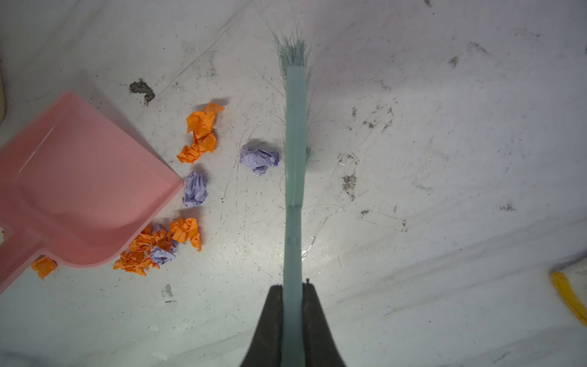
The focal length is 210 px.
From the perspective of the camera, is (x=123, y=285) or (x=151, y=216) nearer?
(x=151, y=216)

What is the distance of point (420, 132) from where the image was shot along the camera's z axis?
0.670 feet

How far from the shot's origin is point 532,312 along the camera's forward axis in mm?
220

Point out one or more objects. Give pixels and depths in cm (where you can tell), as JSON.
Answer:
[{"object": "white marble-patterned bench", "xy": [413, 159], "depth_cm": 21.0}, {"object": "slim teal bristle brush", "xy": [295, 142]}]

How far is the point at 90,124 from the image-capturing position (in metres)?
0.24

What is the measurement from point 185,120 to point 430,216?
28.8cm

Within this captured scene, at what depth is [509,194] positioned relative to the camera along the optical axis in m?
0.20

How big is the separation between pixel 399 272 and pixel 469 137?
0.489 feet

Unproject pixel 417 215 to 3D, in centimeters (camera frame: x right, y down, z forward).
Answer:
(13.5, 3.8, 21.9)

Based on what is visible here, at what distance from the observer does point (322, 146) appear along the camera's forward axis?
22.0 centimetres

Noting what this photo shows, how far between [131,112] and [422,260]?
1.214ft

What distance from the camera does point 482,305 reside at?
227 millimetres

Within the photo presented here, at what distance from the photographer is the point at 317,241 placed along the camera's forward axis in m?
0.24

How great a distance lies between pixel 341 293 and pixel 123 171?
0.978ft

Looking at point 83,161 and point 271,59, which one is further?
point 83,161

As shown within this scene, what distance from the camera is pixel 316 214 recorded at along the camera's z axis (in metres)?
0.23

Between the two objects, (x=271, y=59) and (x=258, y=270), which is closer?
(x=271, y=59)

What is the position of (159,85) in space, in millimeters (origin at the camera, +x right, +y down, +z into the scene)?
(-148, -98, 233)
